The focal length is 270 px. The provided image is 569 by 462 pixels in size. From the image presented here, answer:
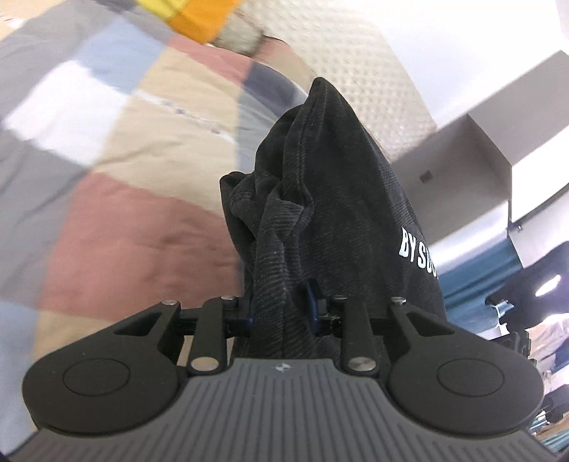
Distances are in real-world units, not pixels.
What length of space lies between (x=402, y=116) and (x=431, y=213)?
0.762 meters

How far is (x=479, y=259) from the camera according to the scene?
2.009m

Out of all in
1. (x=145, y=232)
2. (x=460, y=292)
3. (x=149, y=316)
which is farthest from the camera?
(x=460, y=292)

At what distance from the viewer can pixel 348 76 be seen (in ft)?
3.469

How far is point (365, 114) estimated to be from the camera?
124.0 cm

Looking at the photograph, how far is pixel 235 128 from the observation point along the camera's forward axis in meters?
0.577

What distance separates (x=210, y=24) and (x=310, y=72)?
46.2cm

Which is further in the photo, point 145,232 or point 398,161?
point 398,161

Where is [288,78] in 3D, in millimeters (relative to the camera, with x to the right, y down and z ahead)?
(2, -488, 782)

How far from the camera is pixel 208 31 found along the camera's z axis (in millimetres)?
668

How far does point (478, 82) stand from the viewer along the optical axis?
45.30 inches

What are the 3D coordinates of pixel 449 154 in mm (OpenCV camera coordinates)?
(1121, -515, 1577)

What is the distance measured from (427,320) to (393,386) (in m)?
0.038

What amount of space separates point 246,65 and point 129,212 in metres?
0.615

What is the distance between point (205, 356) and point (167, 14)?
2.889ft

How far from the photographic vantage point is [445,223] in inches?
63.27

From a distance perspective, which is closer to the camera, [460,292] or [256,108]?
[256,108]

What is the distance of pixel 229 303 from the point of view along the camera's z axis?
106 mm

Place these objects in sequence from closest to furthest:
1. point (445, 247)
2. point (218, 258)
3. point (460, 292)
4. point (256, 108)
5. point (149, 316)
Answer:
point (149, 316)
point (218, 258)
point (256, 108)
point (445, 247)
point (460, 292)

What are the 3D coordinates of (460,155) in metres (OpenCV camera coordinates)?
(1.223, -0.516, 1.576)

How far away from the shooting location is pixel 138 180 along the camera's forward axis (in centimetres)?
32.1

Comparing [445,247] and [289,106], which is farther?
[445,247]

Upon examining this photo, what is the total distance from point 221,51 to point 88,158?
598mm
